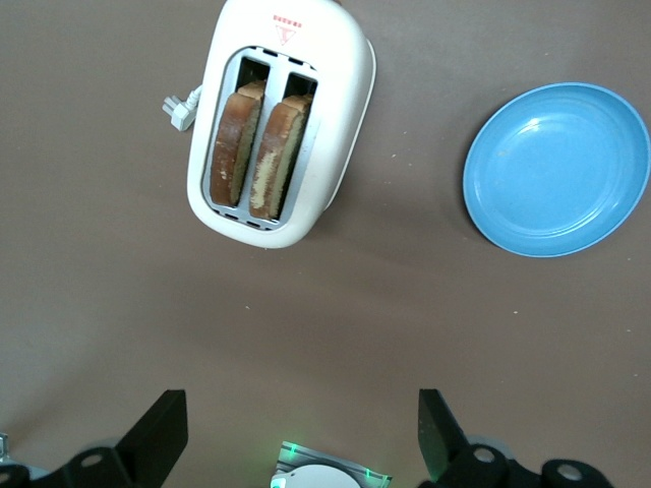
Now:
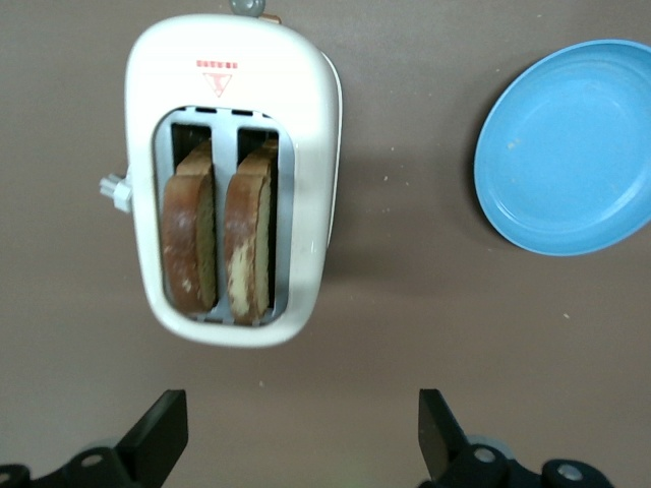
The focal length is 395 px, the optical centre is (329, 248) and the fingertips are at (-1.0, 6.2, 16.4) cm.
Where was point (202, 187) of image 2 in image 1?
[253, 107]
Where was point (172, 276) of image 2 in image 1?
[215, 164]
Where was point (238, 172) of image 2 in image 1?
[282, 102]
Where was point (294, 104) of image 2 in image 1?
[335, 64]
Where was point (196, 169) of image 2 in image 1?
[252, 94]
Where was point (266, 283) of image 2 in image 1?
[279, 195]
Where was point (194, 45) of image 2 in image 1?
[275, 5]
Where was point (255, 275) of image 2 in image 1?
[275, 179]
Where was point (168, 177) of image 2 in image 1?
[230, 94]
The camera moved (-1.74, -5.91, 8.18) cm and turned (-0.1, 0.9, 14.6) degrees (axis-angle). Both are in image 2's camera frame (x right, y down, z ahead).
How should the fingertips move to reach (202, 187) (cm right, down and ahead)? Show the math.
In image 1: (253, 107)
Lens distortion: small
Without the rotation = (253, 107) rotated by (0.1, -0.9, -14.6) degrees = (213, 130)
Shift in y = 130 - 187 = -57 px
Pixels from centre = 130 - 248 = -118 px
Depth = (focal length * move down - pixels from centre * move ahead) / shift = (395 * (-5.91) - (-118) * 8.18) / (-57) = (-2334.45 - (-965.24)) / (-57) = -1369.21 / (-57) = 24.0 cm
Right of the camera = (x - centre x) * depth / focal length = (202 - 329) * 24.0 / 395 = -7.7 cm
Down from the camera = (y - centre y) * depth / focal length = (187 - 248) * 24.0 / 395 = -3.7 cm
From the fingertips = (right, down, depth) - fingertips = (-7.7, -3.7, 24.0) - (-1.0, 6.2, 16.4) = (-6.7, -9.9, 7.6) cm
Between the fingers? no
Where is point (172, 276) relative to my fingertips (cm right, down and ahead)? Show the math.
In image 1: (215, 164)
Lens distortion: small
Without the rotation = (215, 164) rotated by (0.1, -0.9, -14.6) degrees = (191, 195)
Shift in y = 195 - 276 = -81 px
Pixels from centre = 195 - 248 = -53 px
Depth = (focal length * move down - pixels from centre * move ahead) / shift = (395 * (-5.91) - (-53) * 8.18) / (-81) = (-2334.45 - (-433.54)) / (-81) = -1900.91 / (-81) = 23.5 cm
Right of the camera = (x - centre x) * depth / focal length = (172 - 329) * 23.5 / 395 = -9.3 cm
Down from the camera = (y - centre y) * depth / focal length = (276 - 248) * 23.5 / 395 = 1.7 cm
From the fingertips = (right, down, depth) - fingertips = (-9.3, 1.7, 23.5) - (-1.0, 6.2, 16.4) = (-8.3, -4.5, 7.1) cm
Between the fingers? no
